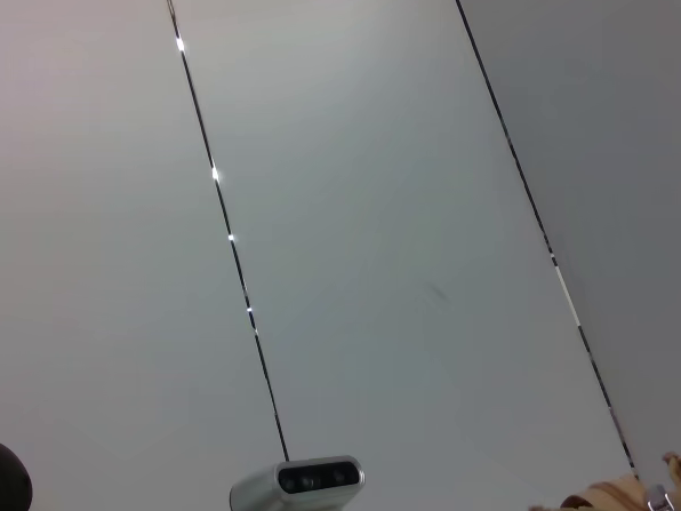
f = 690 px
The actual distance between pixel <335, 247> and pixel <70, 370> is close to 332 millimetres.
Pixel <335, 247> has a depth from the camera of 856 millimetres.
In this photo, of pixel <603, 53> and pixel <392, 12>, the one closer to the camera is pixel <603, 53>.
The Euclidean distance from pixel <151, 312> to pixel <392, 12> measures 522 millimetres.
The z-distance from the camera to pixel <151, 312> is 800 millimetres.
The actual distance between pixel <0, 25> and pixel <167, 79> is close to 204 millimetres.
